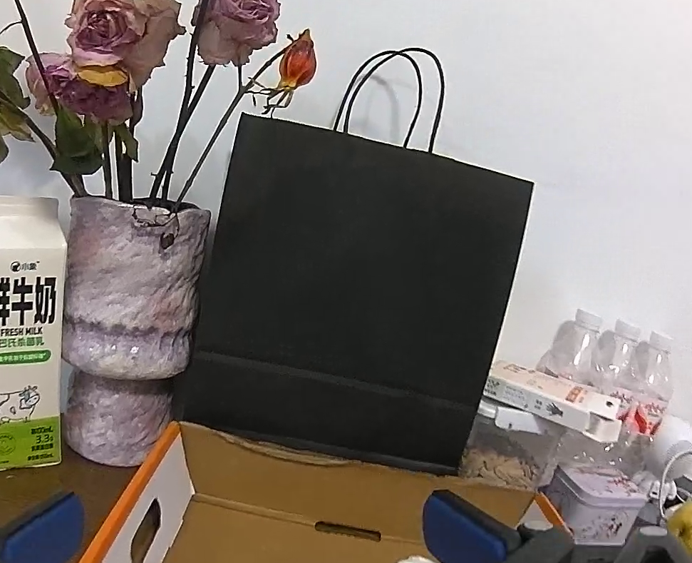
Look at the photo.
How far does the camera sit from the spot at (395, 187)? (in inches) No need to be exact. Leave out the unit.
17
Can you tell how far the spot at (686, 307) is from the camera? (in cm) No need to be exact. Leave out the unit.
59
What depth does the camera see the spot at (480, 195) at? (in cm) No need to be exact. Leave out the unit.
43
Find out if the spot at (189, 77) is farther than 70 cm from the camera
No
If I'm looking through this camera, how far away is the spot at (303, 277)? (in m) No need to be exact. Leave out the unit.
0.43
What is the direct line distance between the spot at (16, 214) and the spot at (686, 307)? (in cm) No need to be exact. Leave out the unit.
75
